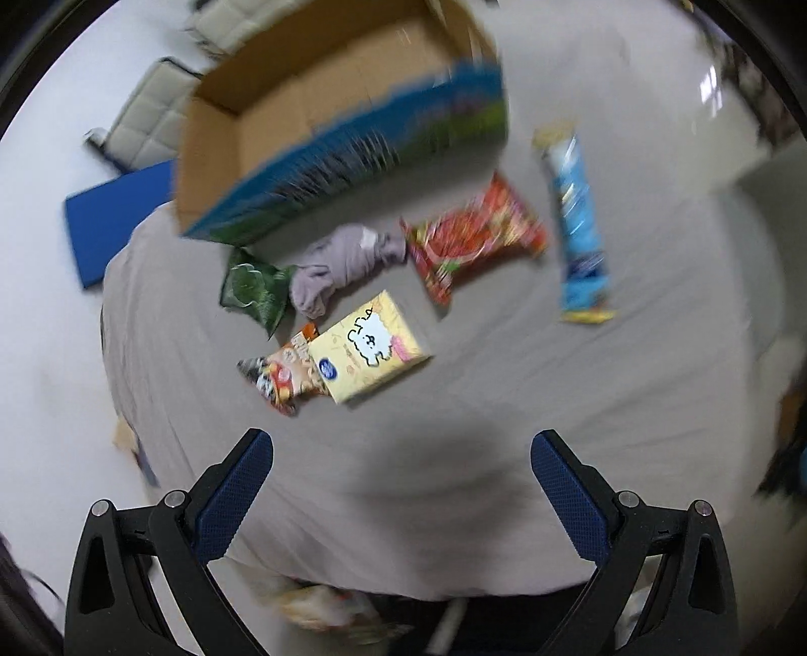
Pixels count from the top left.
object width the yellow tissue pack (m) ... 0.100
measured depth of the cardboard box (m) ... 0.305
